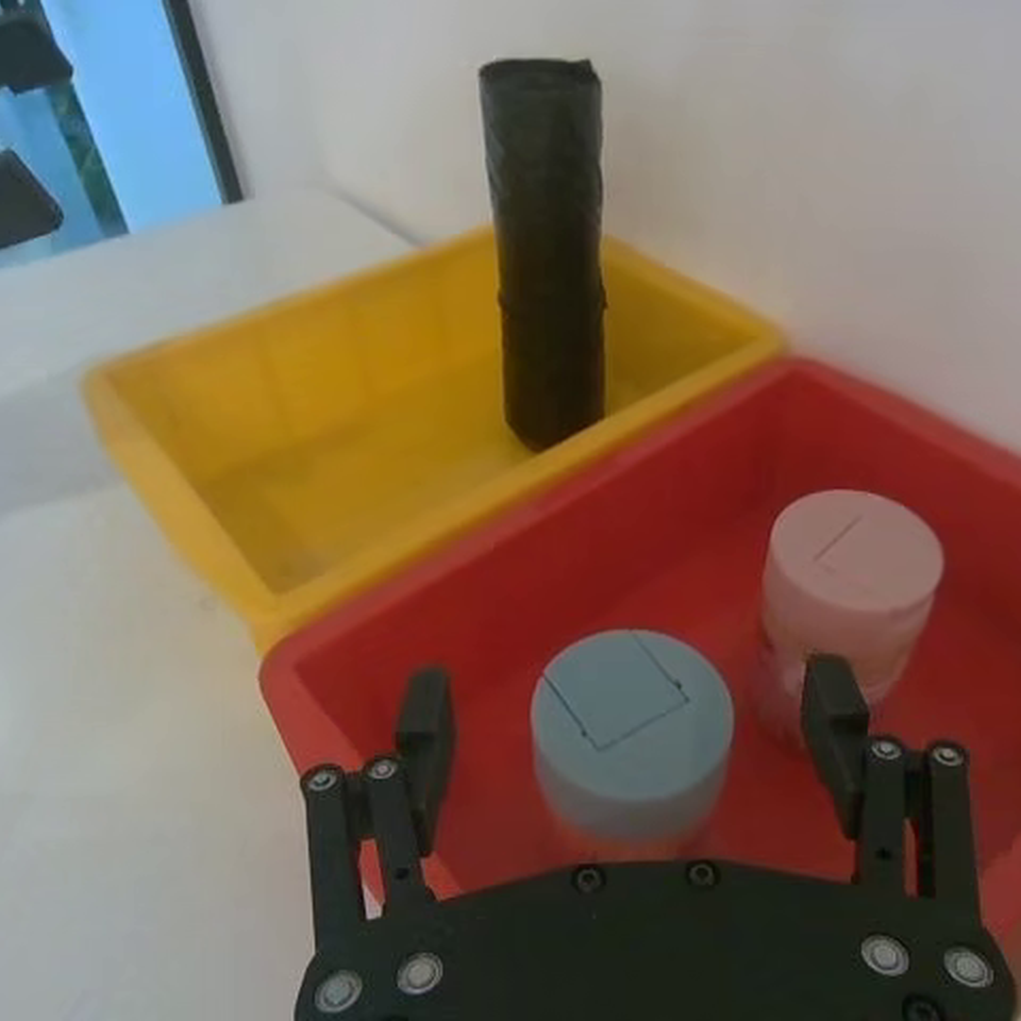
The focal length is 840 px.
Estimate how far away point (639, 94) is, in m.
0.356
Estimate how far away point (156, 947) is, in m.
0.244
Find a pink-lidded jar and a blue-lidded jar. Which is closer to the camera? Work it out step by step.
Pink-lidded jar: pixel (851, 577), depth ~ 23.3 cm
Blue-lidded jar: pixel (632, 730), depth ~ 19.8 cm
Depths: 19.8 < 23.3
Closer: blue-lidded jar
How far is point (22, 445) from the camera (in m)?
0.404
